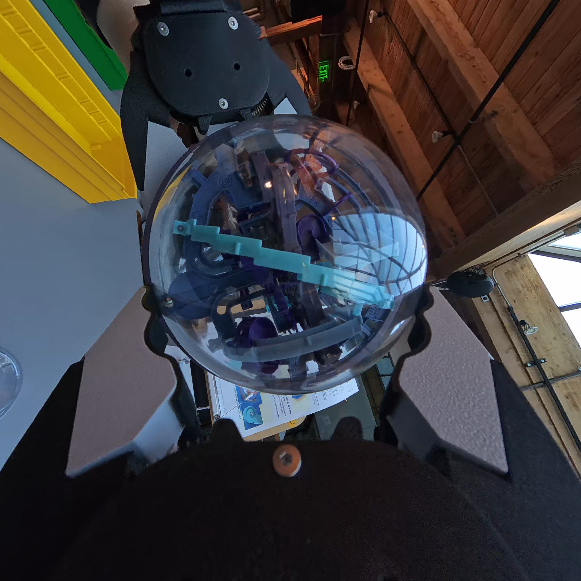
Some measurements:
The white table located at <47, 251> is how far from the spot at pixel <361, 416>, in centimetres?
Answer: 445.9 cm.
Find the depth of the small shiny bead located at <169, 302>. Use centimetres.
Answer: 12.2 cm.
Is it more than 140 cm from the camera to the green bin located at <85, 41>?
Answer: No.
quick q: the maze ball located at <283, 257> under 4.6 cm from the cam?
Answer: No.
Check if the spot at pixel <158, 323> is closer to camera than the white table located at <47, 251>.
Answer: Yes.
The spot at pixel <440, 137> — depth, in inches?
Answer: 110.4 in.
